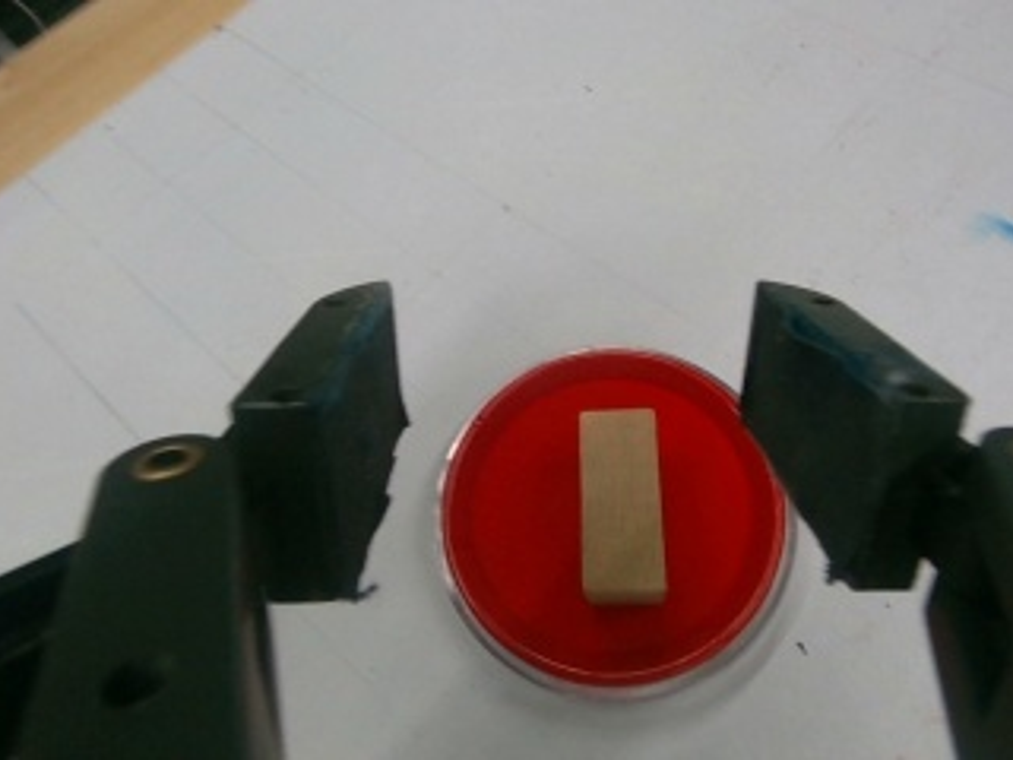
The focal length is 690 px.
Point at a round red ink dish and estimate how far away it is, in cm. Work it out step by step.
Location: (501, 536)
Opposite edges: (531, 373), (687, 673)
Size in pixels = sqrt((687 - 531)^2 + (673 - 373)^2) = 338 px
Physical size: about 7.4 cm
Depth = focal length * physical size / size in pixels = 690 * 7.4 / 338 = 15.1 cm
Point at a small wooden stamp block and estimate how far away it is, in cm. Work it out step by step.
Location: (622, 505)
Opposite edges: (623, 410), (623, 603)
Size in pixels = 603 - 410 = 193 px
Physical size: about 3.6 cm
Depth = focal length * physical size / size in pixels = 690 * 3.6 / 193 = 12.9 cm
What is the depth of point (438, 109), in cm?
23.0
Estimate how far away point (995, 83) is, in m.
0.206
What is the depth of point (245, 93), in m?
0.245
